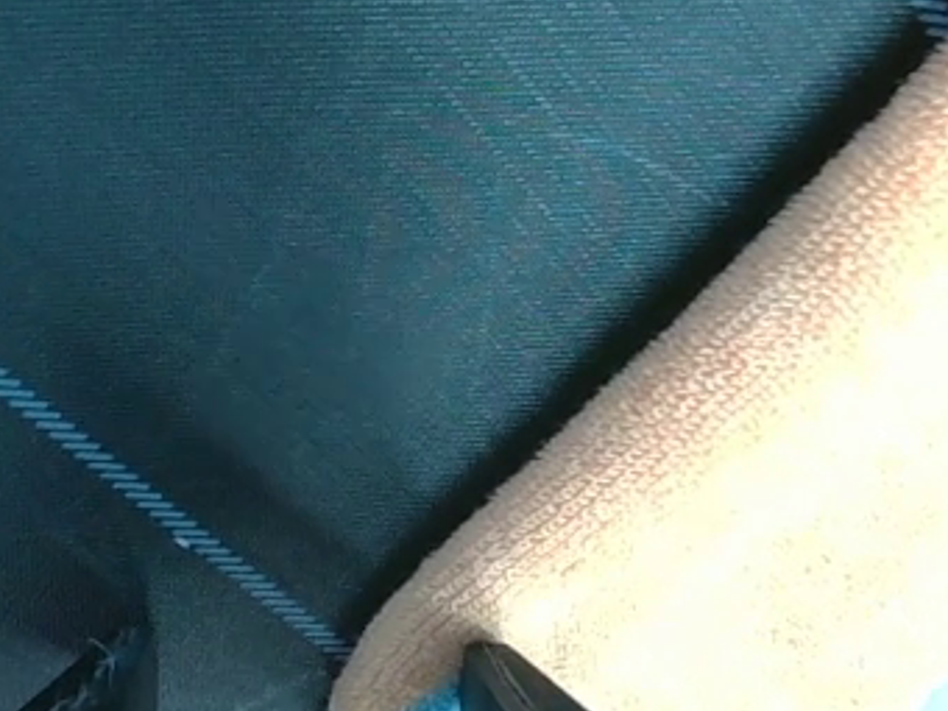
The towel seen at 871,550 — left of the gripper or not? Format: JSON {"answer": false}
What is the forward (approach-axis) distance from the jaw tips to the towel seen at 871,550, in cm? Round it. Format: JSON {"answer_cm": 1}
